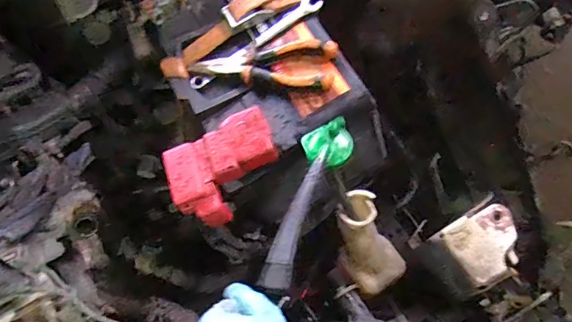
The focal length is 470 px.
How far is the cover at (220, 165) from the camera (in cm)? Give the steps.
Edges: (171, 200), (274, 143)
Physical size across the view ≈ 10.5 cm
Size in pixels = √((274 − 171)² + (200 − 143)²) = 118 px
Depth = focal length × physical size / size in pixels = 470 × 10.5 / 118 = 41.8 cm
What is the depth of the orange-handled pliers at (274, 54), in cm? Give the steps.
Edges: (188, 71), (332, 75)
Physical size across the view ≈ 14.3 cm
Size in pixels = √((332 − 188)² + (75 − 71)²) = 144 px
Depth = focal length × physical size / size in pixels = 470 × 14.3 / 144 = 46.7 cm
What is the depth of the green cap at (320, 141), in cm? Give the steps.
Edges: (306, 157), (351, 135)
Physical size across the view ≈ 4.3 cm
Size in pixels = √((351 − 306)² + (157 − 135)²) = 50 px
Depth = focal length × physical size / size in pixels = 470 × 4.3 / 50 = 40.4 cm
